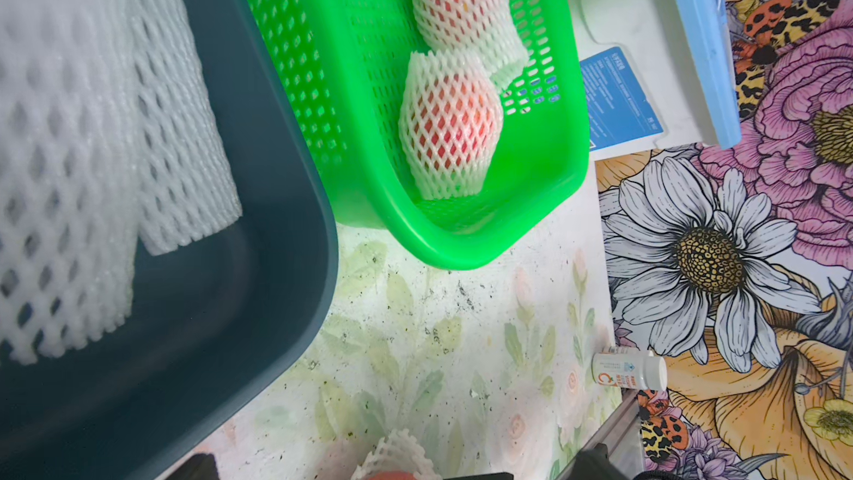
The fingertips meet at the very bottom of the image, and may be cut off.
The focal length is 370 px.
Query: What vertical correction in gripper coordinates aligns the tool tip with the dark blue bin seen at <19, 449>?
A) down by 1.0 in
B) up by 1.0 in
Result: A)
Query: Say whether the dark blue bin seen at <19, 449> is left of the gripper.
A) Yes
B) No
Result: A)
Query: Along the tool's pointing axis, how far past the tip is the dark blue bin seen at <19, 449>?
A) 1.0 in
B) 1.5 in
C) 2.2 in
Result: A)
